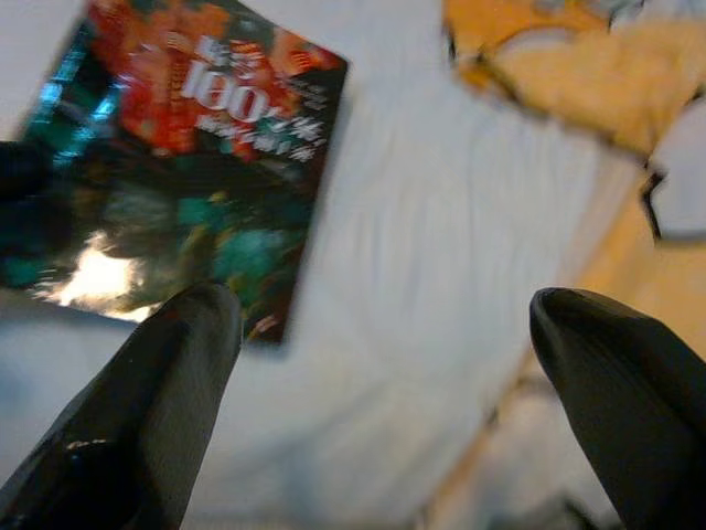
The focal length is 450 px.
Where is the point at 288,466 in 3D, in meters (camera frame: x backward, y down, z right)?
(-0.210, 0.095, -0.028)

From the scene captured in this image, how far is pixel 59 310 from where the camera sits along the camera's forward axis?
0.210 meters

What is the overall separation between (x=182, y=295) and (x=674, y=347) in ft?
0.281

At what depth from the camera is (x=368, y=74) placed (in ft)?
1.107

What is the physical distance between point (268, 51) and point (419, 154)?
0.112 metres

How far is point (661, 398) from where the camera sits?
0.063m

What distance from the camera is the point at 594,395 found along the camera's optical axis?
7.9 centimetres

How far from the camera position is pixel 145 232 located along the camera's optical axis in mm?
219

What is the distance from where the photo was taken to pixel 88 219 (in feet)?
0.694

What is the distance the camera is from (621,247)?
24.6 cm

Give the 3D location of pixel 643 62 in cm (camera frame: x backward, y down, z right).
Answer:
(-31.9, -14.4, 21.2)

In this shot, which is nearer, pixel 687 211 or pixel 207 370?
pixel 207 370

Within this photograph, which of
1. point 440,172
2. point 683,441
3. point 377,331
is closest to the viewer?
point 683,441

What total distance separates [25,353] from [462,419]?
0.204m

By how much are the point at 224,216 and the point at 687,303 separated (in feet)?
0.794

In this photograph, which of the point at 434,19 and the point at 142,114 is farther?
the point at 434,19

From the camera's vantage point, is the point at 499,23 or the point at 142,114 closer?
the point at 142,114

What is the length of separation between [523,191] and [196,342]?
250mm

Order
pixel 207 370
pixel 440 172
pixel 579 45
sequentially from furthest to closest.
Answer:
pixel 579 45 > pixel 440 172 > pixel 207 370

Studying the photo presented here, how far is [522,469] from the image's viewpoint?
20.8 cm

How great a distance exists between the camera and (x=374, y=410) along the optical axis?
0.705ft

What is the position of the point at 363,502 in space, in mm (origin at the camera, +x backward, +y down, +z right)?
(-215, 115, 7)

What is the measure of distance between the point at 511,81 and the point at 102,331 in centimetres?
32.4
